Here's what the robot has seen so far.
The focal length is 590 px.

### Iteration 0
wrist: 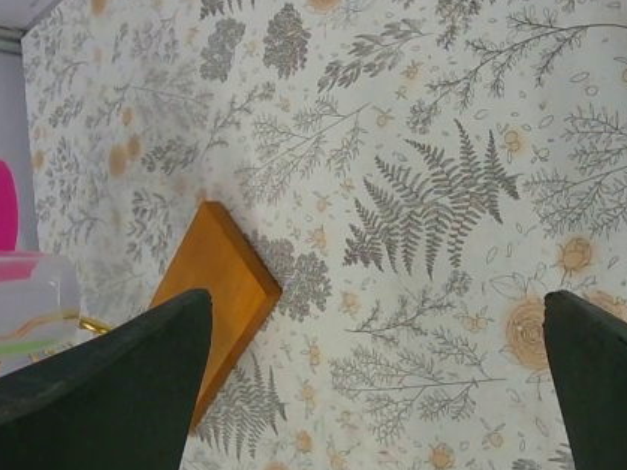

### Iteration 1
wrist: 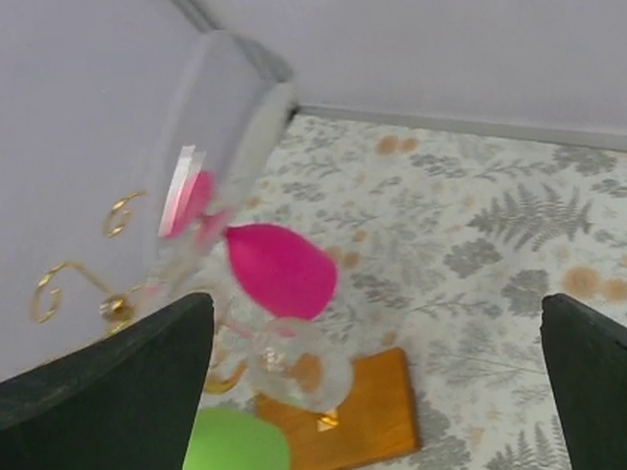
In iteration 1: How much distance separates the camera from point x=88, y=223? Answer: The camera depth at point x=88, y=223 is 92.7 centimetres.
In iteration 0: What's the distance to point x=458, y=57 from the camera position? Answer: From the lens, point x=458, y=57 is about 38.7 centimetres away.
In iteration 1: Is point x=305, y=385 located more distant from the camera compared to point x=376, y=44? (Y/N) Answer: N
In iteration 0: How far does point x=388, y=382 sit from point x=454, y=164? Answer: The actual distance between point x=454, y=164 and point x=388, y=382 is close to 16.9 centimetres.
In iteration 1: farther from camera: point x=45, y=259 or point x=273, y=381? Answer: Given point x=45, y=259 and point x=273, y=381, the farther one from the lens is point x=45, y=259.
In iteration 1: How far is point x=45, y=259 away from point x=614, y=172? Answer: In the real scene, point x=45, y=259 and point x=614, y=172 are separated by 78.9 centimetres, point to point.
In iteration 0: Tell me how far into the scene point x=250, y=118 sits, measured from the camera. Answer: The camera sees point x=250, y=118 at a depth of 54.2 centimetres.
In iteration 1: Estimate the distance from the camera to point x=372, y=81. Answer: The distance from the camera to point x=372, y=81 is 90.1 centimetres.
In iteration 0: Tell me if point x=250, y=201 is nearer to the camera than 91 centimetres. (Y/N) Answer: Y
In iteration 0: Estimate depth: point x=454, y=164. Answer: From where the picture was taken, point x=454, y=164 is about 39.3 centimetres away.
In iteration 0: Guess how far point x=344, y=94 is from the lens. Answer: The distance from the camera to point x=344, y=94 is 46.1 centimetres.
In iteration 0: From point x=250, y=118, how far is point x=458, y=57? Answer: distance from point x=250, y=118 to point x=458, y=57 is roughly 21.9 centimetres
